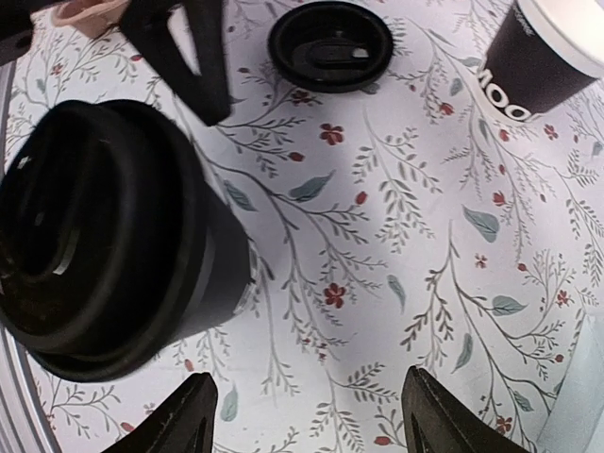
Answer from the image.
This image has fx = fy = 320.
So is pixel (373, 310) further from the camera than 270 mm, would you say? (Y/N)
N
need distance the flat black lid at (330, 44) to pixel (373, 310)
Estimated: 193 mm.
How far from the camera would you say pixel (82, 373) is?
Its depth is about 64 mm.
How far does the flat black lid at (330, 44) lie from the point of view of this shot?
Roughly 219 mm from the viewpoint.
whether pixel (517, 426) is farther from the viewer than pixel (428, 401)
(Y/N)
Y
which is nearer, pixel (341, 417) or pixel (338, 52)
The nearer one is pixel (341, 417).
